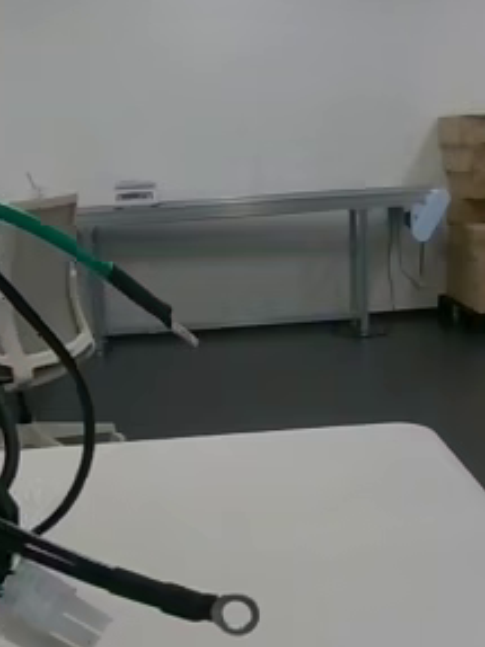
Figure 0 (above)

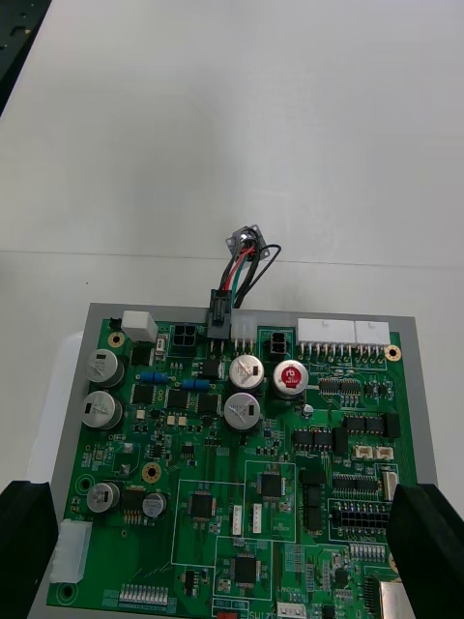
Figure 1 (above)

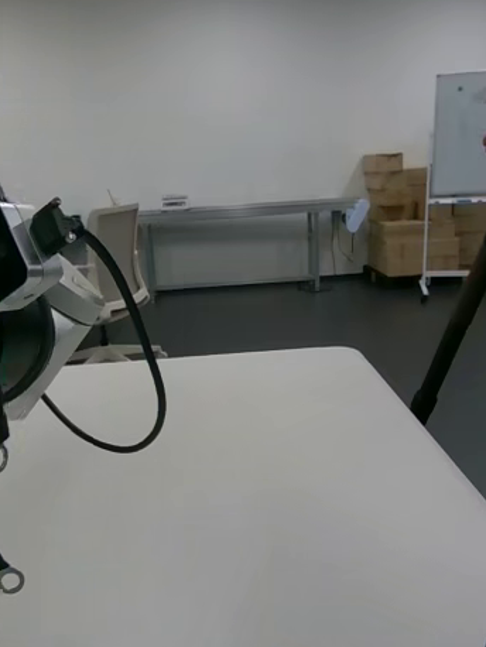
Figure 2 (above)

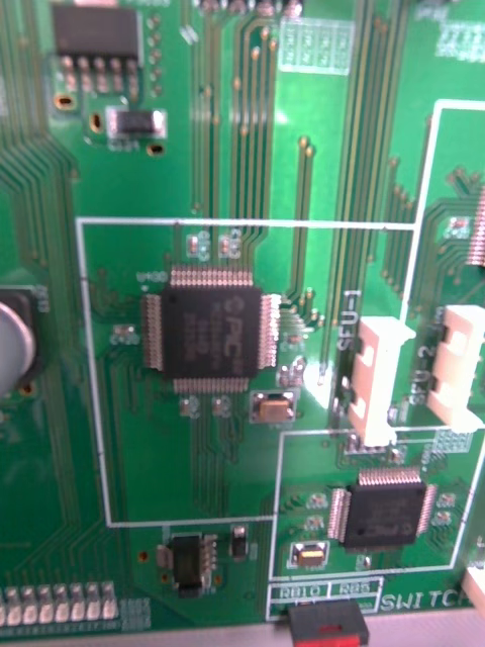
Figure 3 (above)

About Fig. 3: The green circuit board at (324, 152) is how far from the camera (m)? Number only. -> 0.04
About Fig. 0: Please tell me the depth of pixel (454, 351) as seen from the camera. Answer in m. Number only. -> 4.56
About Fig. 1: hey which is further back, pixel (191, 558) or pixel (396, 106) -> pixel (396, 106)
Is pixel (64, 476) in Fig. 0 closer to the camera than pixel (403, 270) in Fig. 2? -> yes
